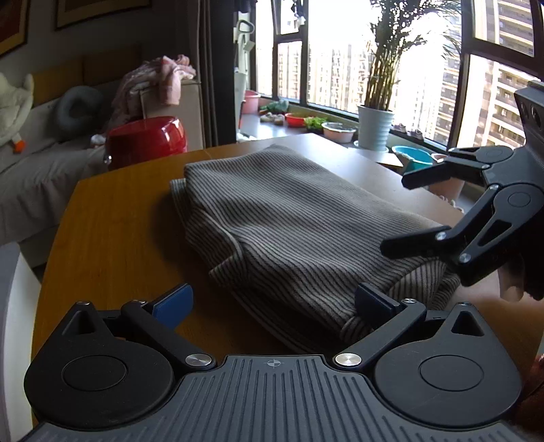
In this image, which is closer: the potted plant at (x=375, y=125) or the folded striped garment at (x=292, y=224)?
the folded striped garment
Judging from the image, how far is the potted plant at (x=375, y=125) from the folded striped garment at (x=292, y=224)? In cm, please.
about 192.2cm
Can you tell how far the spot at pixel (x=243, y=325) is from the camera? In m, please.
about 0.171m
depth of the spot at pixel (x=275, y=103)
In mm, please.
about 3177mm
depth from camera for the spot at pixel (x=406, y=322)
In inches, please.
about 3.0in
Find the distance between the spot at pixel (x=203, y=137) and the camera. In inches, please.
about 38.9in
